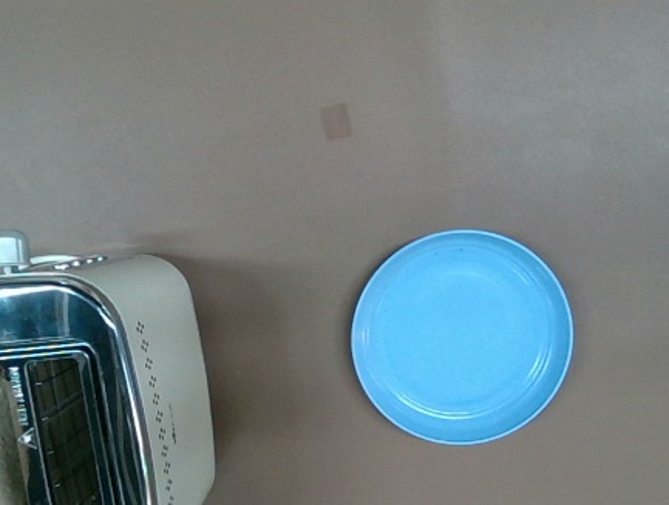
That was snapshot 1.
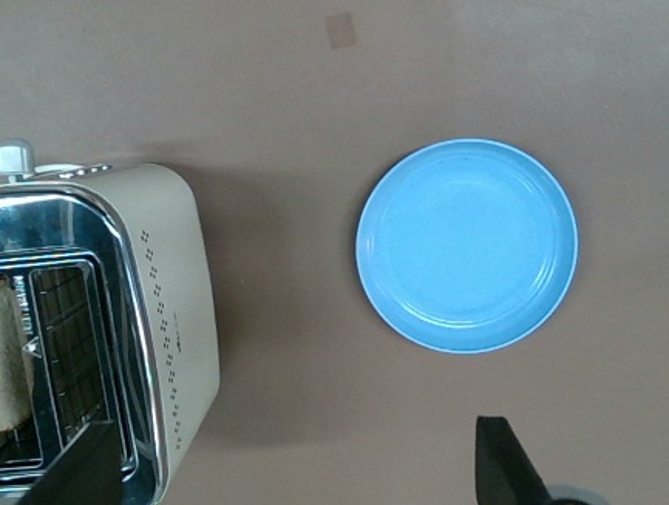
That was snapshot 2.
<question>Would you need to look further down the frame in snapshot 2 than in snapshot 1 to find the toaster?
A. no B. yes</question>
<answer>A. no</answer>
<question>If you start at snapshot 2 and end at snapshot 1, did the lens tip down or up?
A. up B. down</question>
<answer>A. up</answer>
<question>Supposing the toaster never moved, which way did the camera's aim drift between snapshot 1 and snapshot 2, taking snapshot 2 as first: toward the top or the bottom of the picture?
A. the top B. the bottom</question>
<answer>A. the top</answer>
